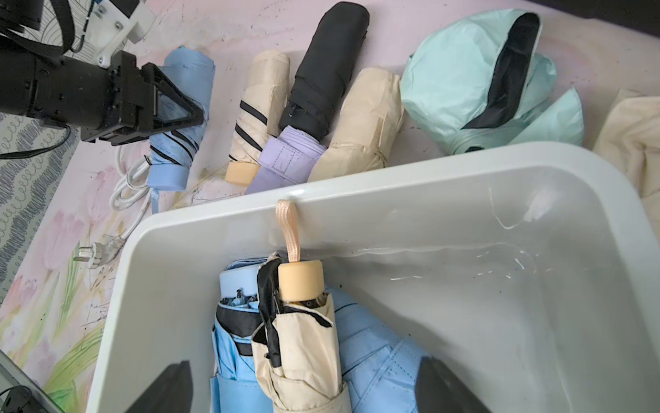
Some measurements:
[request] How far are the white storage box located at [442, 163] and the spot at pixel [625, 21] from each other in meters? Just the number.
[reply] 0.265
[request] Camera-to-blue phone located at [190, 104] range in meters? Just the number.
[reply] not visible
